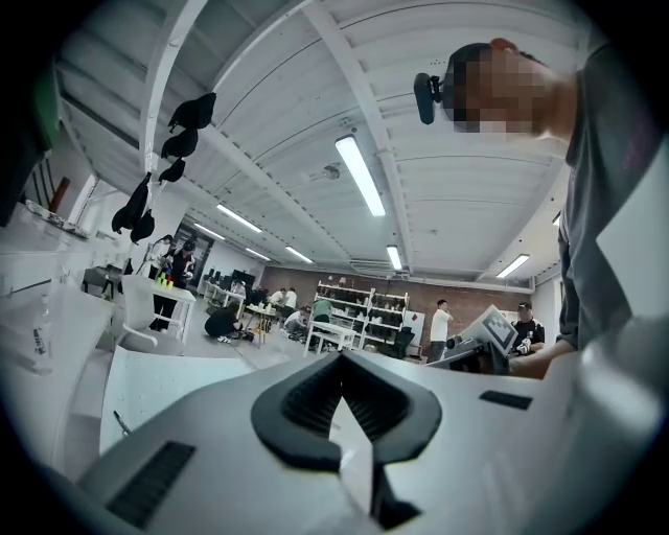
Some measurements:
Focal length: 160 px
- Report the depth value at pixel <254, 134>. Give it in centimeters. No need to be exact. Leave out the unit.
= 155
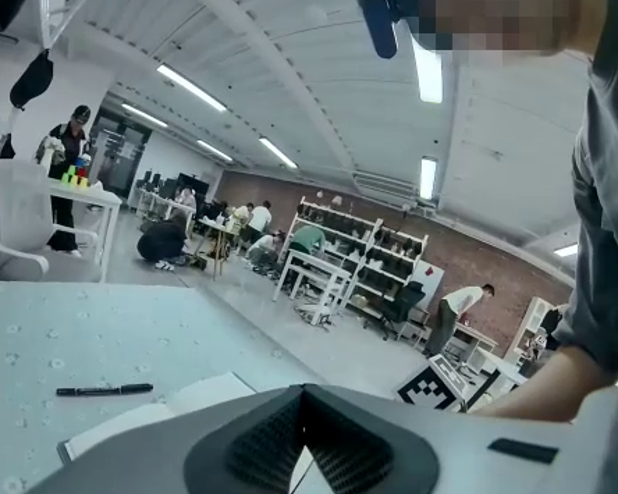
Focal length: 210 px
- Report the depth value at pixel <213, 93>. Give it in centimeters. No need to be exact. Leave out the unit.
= 322
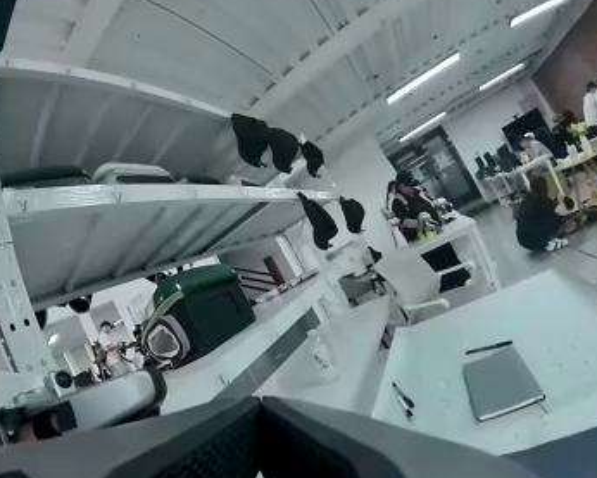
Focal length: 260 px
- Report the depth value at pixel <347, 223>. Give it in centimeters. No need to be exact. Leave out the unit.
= 192
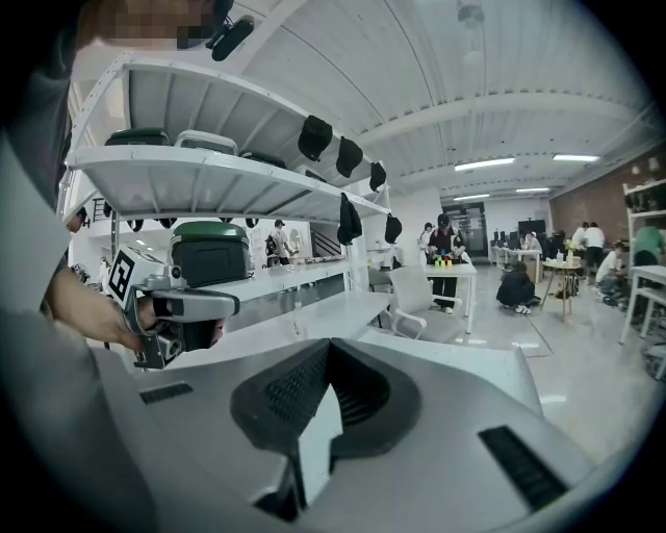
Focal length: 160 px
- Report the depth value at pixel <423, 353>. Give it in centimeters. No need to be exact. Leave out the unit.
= 54
